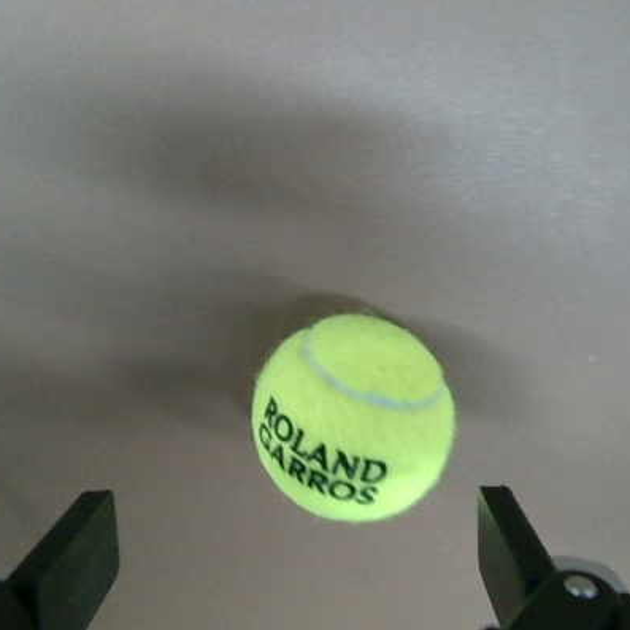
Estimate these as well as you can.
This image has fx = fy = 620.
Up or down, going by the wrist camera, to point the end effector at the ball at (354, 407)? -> Up.
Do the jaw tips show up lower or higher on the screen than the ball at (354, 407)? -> Lower.
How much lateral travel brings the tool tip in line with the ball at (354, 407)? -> Right by 1.6 cm.
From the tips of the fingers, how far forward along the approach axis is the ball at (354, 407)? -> Around 2.0 cm.
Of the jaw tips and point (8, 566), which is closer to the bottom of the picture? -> Point (8, 566).
